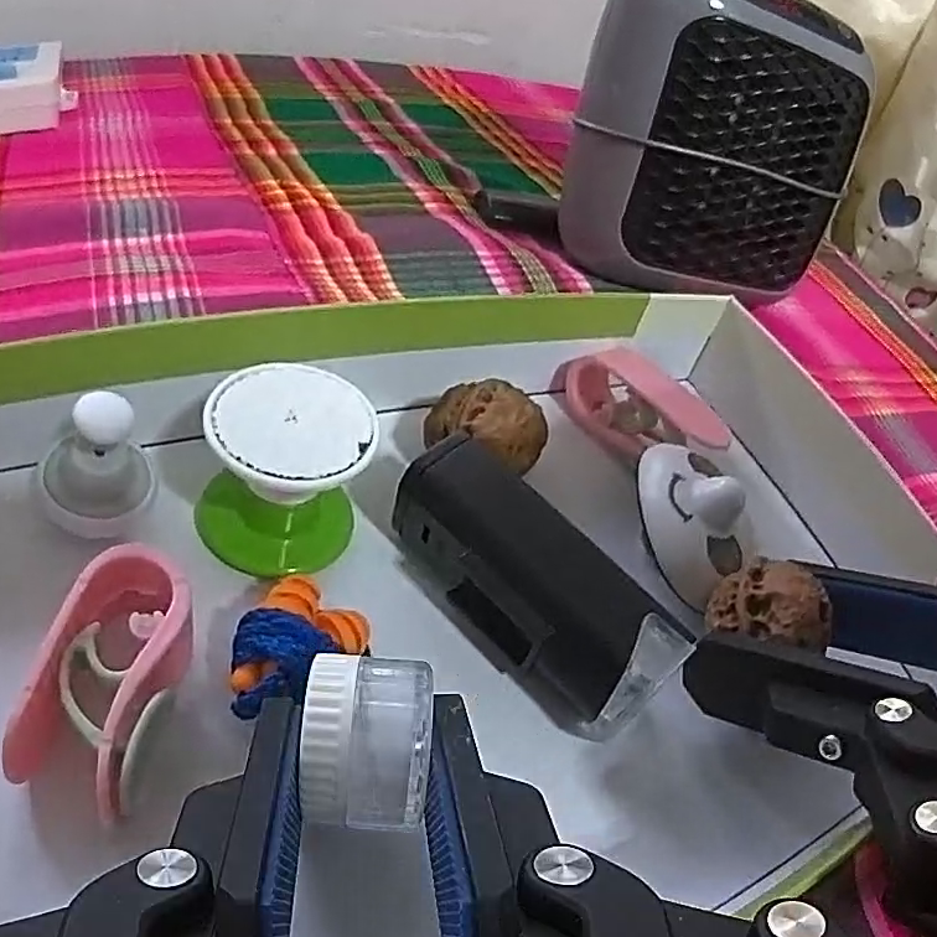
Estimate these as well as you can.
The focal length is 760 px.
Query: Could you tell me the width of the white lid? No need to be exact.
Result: Approx. 19 mm.
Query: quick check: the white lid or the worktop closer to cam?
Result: The white lid.
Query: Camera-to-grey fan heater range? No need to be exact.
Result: Approx. 217 mm.
